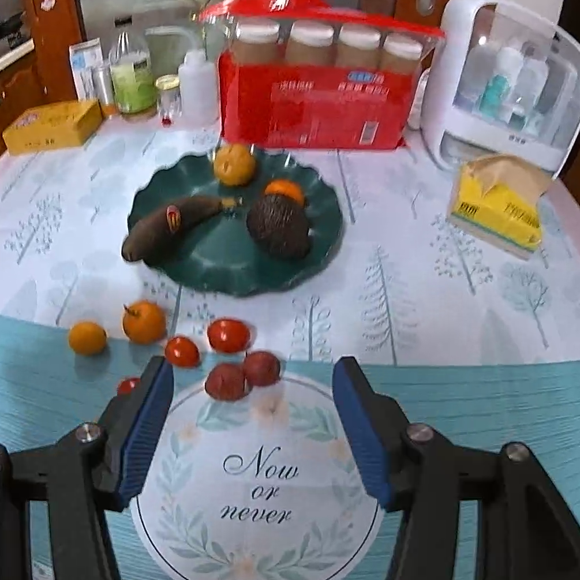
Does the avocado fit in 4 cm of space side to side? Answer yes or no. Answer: No
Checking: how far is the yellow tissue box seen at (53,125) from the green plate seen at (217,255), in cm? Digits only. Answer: 40.3
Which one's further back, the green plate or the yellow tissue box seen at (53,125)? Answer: yellow tissue box
